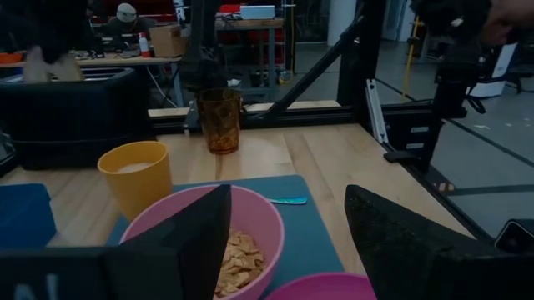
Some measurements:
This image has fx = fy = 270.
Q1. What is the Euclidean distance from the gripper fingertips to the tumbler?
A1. around 429 millimetres

